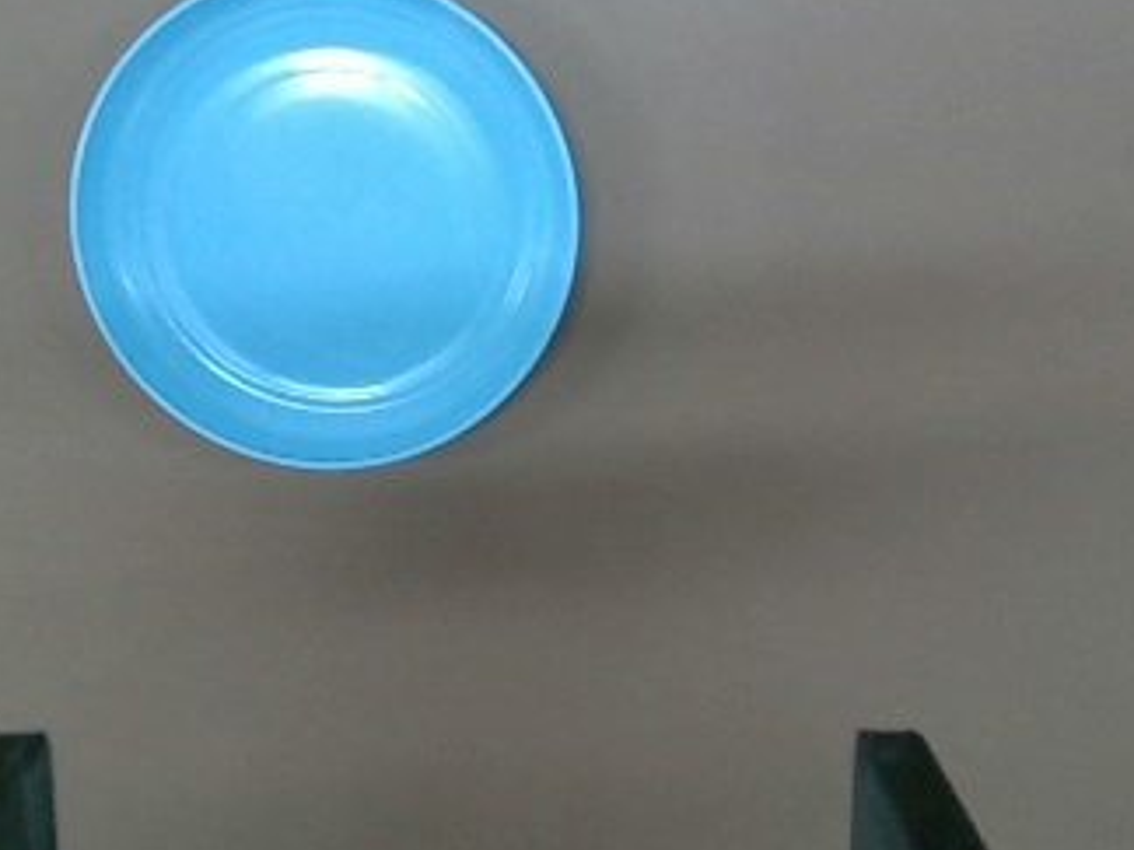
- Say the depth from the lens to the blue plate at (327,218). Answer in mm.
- That's 544 millimetres.
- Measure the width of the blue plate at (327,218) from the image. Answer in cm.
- Something like 19.9 centimetres.
